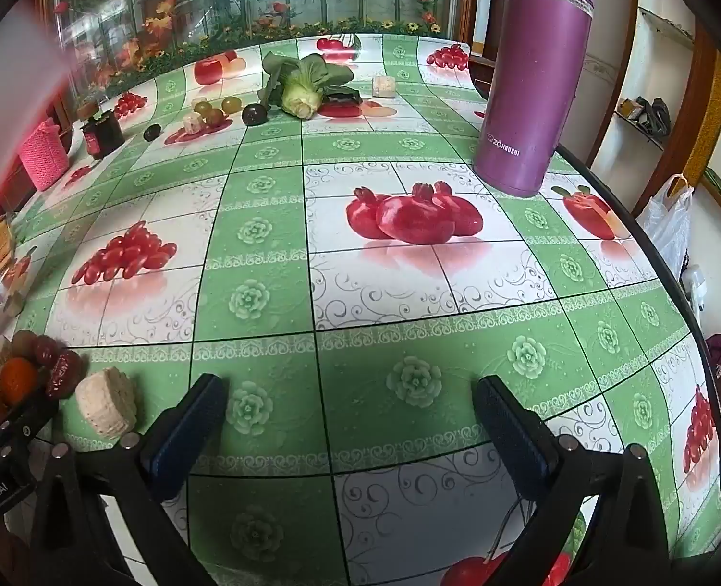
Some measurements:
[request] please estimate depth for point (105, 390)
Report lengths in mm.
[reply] About 79mm
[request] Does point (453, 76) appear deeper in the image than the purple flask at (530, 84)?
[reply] Yes
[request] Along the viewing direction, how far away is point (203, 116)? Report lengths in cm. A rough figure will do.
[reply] About 26cm
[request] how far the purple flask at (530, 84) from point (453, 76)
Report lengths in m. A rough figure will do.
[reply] About 0.34m
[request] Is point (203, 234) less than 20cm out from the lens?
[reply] Yes
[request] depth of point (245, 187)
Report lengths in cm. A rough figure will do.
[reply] About 19cm
